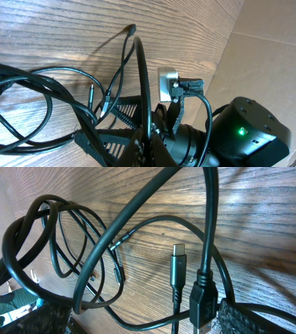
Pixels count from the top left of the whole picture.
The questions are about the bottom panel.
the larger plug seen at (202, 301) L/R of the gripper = right
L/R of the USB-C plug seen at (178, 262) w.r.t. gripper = right
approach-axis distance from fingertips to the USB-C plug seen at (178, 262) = 15 mm
